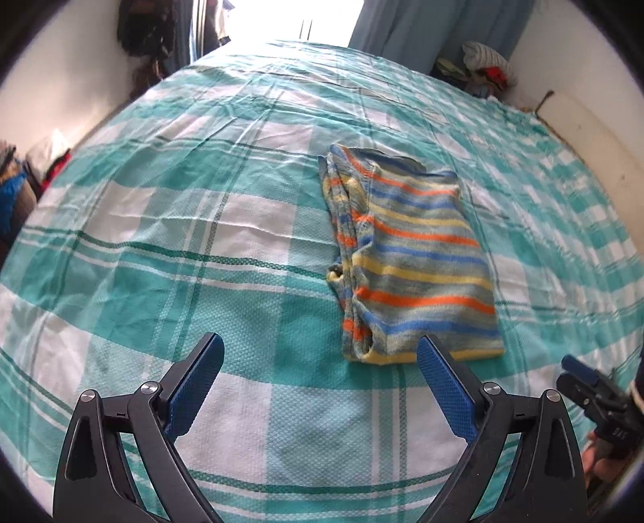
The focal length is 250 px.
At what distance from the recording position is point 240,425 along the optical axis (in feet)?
0.43

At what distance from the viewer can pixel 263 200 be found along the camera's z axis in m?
0.24

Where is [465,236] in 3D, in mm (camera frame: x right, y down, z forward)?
(165, -34, 244)

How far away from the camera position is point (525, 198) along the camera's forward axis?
1.471 feet

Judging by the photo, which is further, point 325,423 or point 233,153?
point 233,153

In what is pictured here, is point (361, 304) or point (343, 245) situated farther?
point (343, 245)

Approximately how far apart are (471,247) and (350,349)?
18.1 cm

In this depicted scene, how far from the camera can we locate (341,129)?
0.34 metres

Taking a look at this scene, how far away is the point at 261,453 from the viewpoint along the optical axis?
0.12 meters

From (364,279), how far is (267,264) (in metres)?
0.08

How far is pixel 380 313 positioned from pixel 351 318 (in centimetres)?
2.3

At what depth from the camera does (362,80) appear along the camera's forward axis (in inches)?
22.64

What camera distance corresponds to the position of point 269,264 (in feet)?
0.67

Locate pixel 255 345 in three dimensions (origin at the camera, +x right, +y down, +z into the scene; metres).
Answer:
(-0.045, 0.056, 0.166)

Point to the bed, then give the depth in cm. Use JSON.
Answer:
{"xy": [161, 209], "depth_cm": 21.1}

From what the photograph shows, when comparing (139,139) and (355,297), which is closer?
(355,297)

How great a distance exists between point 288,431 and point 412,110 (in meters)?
0.68

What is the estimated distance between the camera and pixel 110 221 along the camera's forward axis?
191 mm
